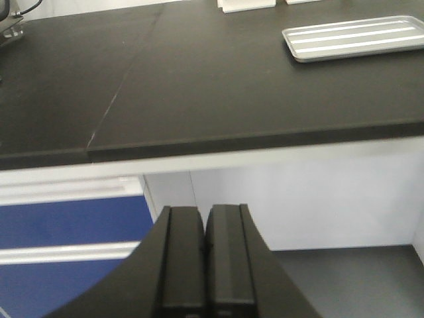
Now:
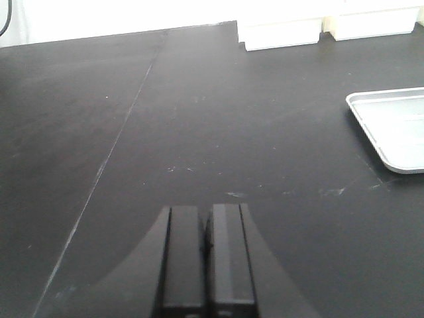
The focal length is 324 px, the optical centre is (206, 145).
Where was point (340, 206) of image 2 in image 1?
[266, 77]
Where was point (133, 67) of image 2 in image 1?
[140, 26]
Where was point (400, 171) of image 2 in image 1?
[303, 60]
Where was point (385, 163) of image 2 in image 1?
[294, 57]
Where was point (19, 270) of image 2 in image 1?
[86, 110]
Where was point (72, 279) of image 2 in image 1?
[117, 111]
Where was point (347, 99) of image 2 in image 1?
[283, 32]
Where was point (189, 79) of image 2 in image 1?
[182, 30]
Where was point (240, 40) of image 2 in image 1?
[219, 6]
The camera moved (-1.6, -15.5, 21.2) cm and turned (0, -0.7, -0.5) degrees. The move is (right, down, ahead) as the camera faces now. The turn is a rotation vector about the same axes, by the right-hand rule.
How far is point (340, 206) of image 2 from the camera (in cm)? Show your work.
Match in image 1: (266, 77)
Lens distortion: small
Corrected for the turn = (266, 77) rotated by (0, 0.7, 0.5) degrees = (271, 77)
Shift in y = 77 - 206 = -129 px
Pixels from centre = 77 - 145 = -68 px
Depth = (focal length × move down - pixels from centre × move ahead) / shift = (324 × (-15.5) - (-68) × 21.2) / (-129) = (-5022 - (-1441.6)) / (-129) = -3580.4 / (-129) = 27.8 cm
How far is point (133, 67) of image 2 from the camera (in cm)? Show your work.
Match in image 1: (140, 26)
Lens distortion: small
Corrected for the turn = (140, 26) rotated by (0, 0.7, 0.5) degrees = (145, 26)
Shift in y = 26 - 67 = -41 px
Pixels from centre = 26 - 145 = -119 px
Depth = (focal length × move down - pixels from centre × move ahead) / shift = (324 × (-15.5) - (-119) × 21.2) / (-41) = (-5022 - (-2522.8)) / (-41) = -2499.2 / (-41) = 61.0 cm
